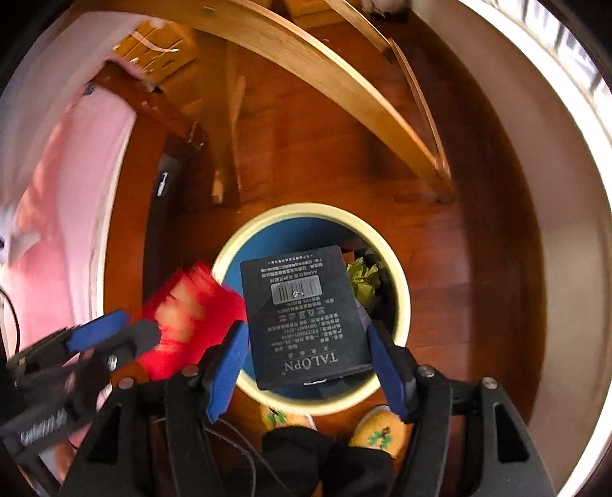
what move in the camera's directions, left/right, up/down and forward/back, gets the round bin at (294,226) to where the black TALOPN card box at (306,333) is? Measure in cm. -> 1.6 cm right, 8.1 cm down, 17.6 cm back
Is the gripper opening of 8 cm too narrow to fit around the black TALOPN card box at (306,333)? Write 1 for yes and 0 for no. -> 0
